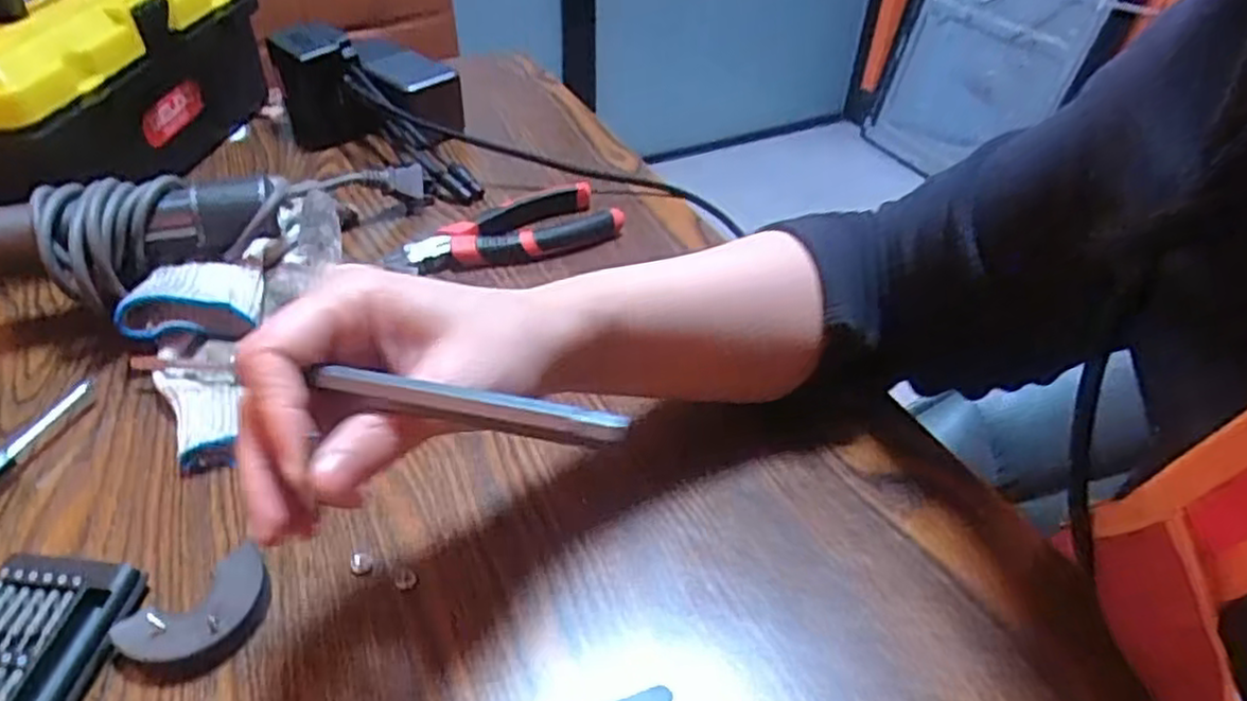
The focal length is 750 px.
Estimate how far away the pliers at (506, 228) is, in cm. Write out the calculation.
Opposite edges: (395, 271), (617, 208)
Physical span across the line of sight ≈ 15.7 cm
Span in the image = √((617 - 395)² + (271 - 208)²) = 231 px
Distance from the camera = focal length · physical span / span in the image = 750 · 15.7 / 231 = 51.0 cm
